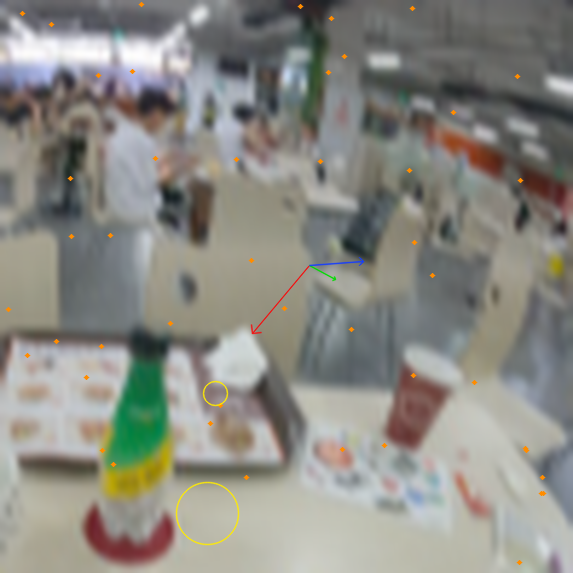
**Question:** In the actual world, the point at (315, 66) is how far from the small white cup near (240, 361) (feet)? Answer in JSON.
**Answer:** {"value_ft": 22.5}

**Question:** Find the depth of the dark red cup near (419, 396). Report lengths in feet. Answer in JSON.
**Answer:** {"value_ft": 2.2}

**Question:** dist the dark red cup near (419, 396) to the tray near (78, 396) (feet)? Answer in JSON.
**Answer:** {"value_ft": 1.5}

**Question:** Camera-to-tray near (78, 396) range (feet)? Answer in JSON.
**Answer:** {"value_ft": 1.9}

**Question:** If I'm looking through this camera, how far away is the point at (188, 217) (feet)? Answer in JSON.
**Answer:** {"value_ft": 9.2}

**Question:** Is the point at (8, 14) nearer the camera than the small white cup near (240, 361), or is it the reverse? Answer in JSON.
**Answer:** {"value": "small white cup near (240, 361)"}

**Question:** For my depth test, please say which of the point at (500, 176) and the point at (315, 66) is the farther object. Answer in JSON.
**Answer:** {"value": "point at (500, 176)"}

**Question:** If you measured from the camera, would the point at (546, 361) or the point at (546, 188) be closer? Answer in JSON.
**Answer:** {"value": "point at (546, 361)"}

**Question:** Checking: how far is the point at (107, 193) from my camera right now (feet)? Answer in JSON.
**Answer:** {"value_ft": 8.3}

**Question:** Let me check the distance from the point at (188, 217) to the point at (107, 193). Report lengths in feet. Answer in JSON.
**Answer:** {"value_ft": 1.6}

